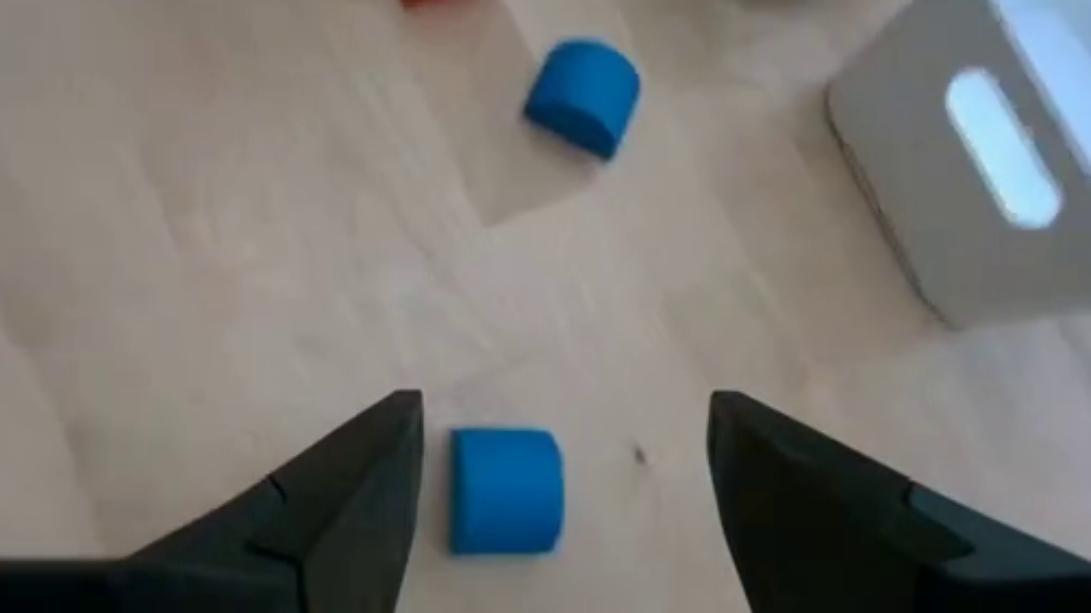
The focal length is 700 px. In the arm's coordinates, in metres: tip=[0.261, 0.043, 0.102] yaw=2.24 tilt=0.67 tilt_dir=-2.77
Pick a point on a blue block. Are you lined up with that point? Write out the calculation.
Blue block: at (507, 488)
Spot straight below the gripper: (456, 450)
Gap right in the picture ≈ 0.014 m
Gap up in the picture ≈ -0.010 m
Picture right, in the arm's axes = (cos(yaw), sin(yaw)) = (cos(2.24), sin(2.24)) = (-0.620, 0.784)
Picture up, in the arm's axes = (-sin(yaw), cos(yaw)) = (-0.784, -0.620)
Move = gap right · picture right + gap up · picture up = 0.014 · (-0.620, 0.784) + (-0.010) · (-0.784, -0.620) = (-0.001, 0.017) m
Target = tip + move = (0.261, 0.043) + (-0.001, 0.017) = (0.260, 0.060) m
Distance to move = √((-0.001)² + 0.017²) = 0.017 m
Lined up (within 0.02 m)? 0.017 < 0.02, so yes
